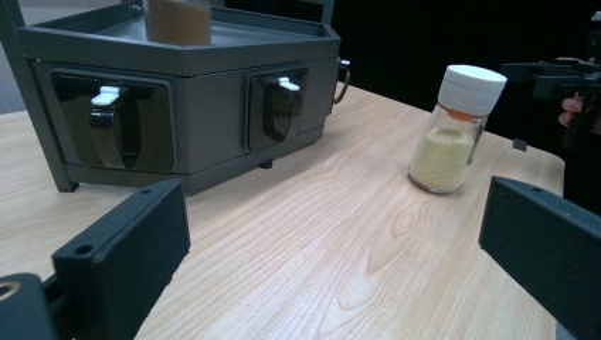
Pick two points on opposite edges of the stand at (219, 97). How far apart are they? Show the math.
Physical size ≈ 32.3 cm
Edge pixels: (23, 97), (333, 97)
Size in the image = 333 − 23 = 310 px
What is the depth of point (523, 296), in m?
0.26
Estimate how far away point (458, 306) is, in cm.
24.4
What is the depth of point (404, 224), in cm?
32.5
